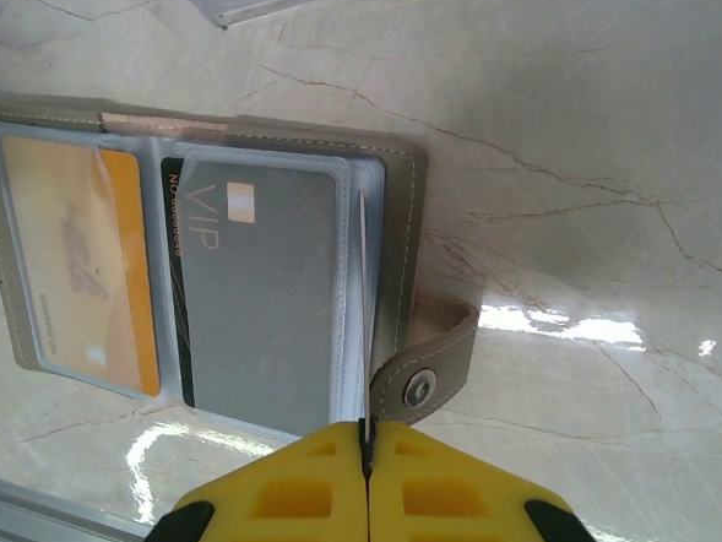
Q: Say the depth of the edge-on card at (x=365, y=315).
a. 640 millimetres
b. 1388 millimetres
c. 295 millimetres
d. 136 millimetres
A: d
Q: Check whether the distance from the camera to the point at (x=336, y=179) is below 55 millimetres.
a. No
b. Yes
A: a
Q: Could you figure out which of the point at (x=395, y=481) and the point at (x=223, y=204) is farther away?
a. the point at (x=395, y=481)
b. the point at (x=223, y=204)
A: b
Q: how far away is the point at (x=363, y=228) from the camera in this shot
a. 217 millimetres
b. 128 millimetres
A: b
Q: Which one's further back, the point at (x=685, y=206) or the point at (x=76, y=220)?
a. the point at (x=685, y=206)
b. the point at (x=76, y=220)
A: b
Q: What's the camera depth reading for the point at (x=163, y=103)?
a. 143 millimetres
b. 307 millimetres
A: a
